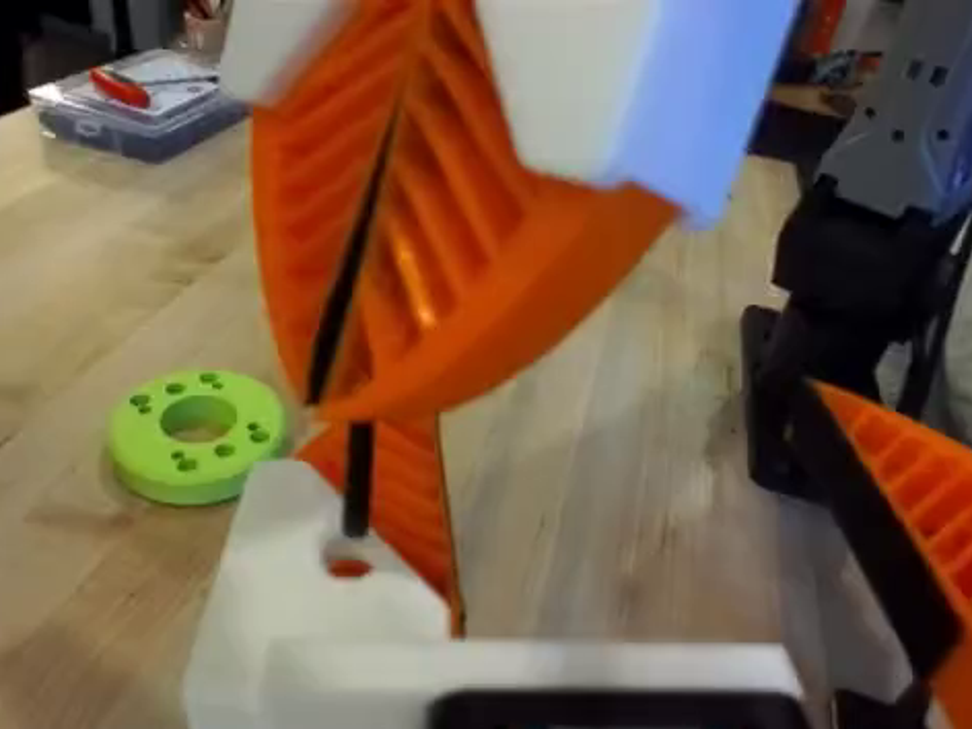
> Grasp planning: width of the green disc at [196, 425]?
8.4 centimetres
> For this image, determine the depth of the green disc at [196, 425].
40.4 centimetres
